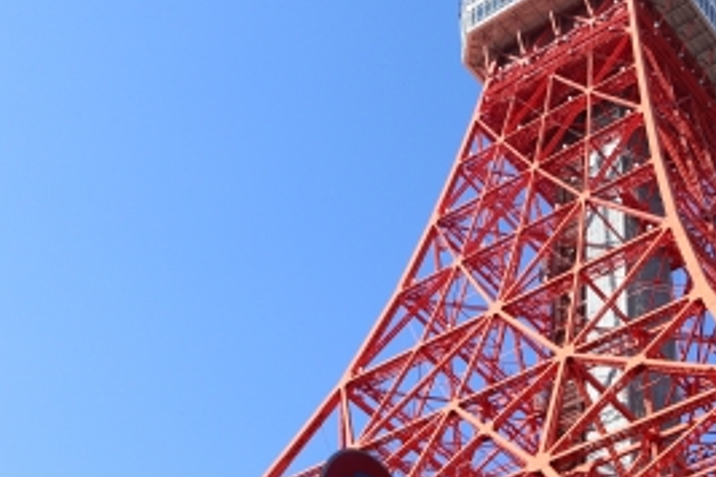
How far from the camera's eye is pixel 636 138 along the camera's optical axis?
78.2ft

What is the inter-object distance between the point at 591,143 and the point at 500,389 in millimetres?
6146

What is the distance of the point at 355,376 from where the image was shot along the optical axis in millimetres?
20609

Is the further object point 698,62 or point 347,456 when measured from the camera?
point 698,62

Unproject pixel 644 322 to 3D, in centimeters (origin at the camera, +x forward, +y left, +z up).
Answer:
(1868, -429, -129)

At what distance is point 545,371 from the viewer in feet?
59.5

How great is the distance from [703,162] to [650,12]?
3.75 meters

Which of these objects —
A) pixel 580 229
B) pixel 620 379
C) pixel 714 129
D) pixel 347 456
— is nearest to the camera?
pixel 347 456

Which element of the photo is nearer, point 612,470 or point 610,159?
point 612,470

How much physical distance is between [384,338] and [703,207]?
6054mm

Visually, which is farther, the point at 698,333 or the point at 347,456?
the point at 698,333

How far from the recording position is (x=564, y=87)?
81.3 feet

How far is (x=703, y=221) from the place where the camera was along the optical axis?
21.2 meters

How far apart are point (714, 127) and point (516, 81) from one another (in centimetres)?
423

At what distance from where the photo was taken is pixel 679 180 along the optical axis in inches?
879

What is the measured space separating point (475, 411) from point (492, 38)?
1069cm

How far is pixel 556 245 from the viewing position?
22270mm

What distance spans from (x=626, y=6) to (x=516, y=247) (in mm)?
6079

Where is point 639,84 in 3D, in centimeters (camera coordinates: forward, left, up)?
(2214, -503, 276)

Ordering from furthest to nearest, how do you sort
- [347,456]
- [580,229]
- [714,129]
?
1. [714,129]
2. [580,229]
3. [347,456]

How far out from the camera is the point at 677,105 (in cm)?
2410

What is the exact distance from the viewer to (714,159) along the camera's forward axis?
954 inches

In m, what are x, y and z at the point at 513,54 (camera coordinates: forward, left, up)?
(26.72, -3.30, 3.93)
